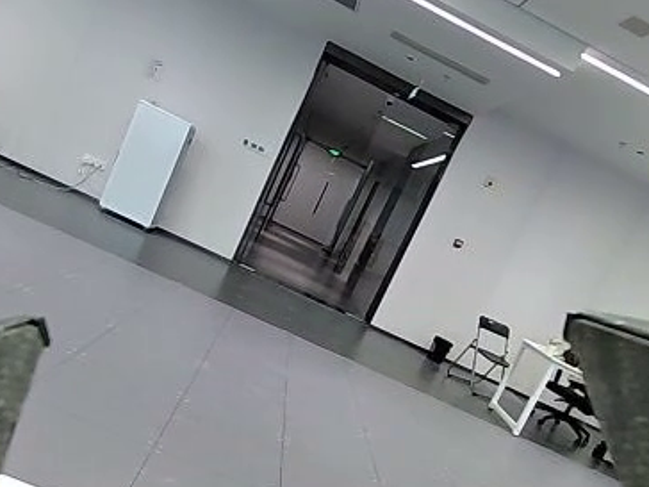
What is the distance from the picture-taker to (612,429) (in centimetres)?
8.6

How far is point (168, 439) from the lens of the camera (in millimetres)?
1775

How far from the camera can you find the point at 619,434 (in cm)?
8.4

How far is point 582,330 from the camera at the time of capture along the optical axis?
0.302ft
